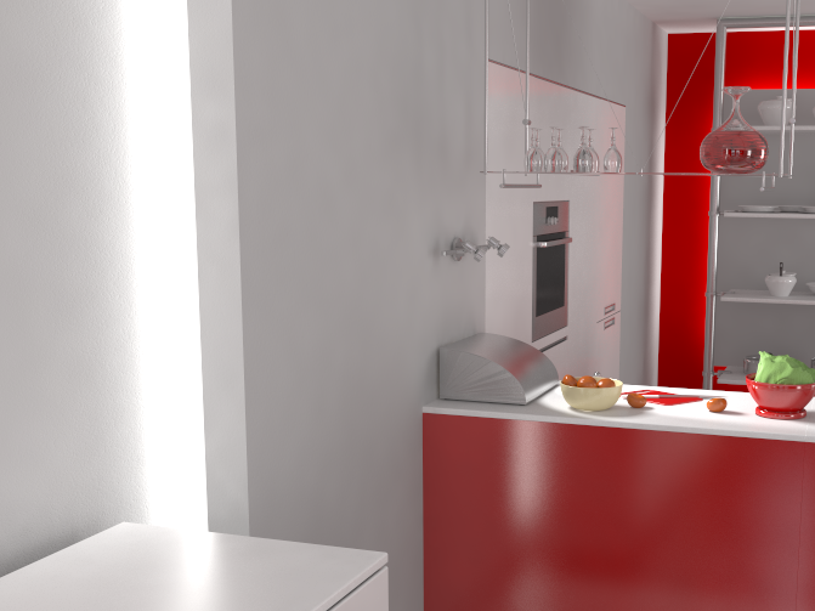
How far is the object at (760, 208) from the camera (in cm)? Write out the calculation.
Endpoints: (737, 208), (778, 208)
True size ≈ 25.0 cm
Size in pixels = 778 - 737 = 41 px
Focal length ≈ 1080 px
Distance = focal length * true size / size in pixels = 1080 * 25.0 / 41 = 658.5 cm
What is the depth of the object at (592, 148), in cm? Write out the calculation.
Endpoints: (591, 129), (593, 174)
True size ≈ 14.7 cm
Size in pixels = sqrt((593 - 591)^2 + (174 - 129)^2) = 45 px
Distance = focal length * true size / size in pixels = 1080 * 14.7 / 45 = 352.8 cm
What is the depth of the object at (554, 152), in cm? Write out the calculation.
Endpoints: (555, 127), (555, 172)
True size ≈ 14.6 cm
Size in pixels = 172 - 127 = 45 px
Distance = focal length * true size / size in pixels = 1080 * 14.6 / 45 = 350.4 cm
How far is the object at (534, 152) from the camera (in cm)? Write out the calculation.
Endpoints: (535, 126), (534, 172)
True size ≈ 14.8 cm
Size in pixels = sqrt((535 - 534)^2 + (172 - 126)^2) = 46 px
Distance = focal length * true size / size in pixels = 1080 * 14.8 / 46 = 347.5 cm
